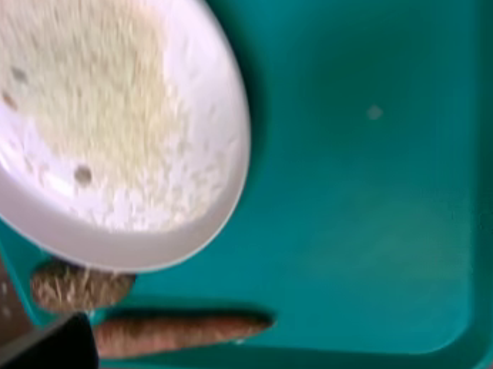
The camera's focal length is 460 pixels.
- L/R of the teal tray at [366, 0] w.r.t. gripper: right
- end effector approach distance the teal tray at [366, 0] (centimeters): 14.4
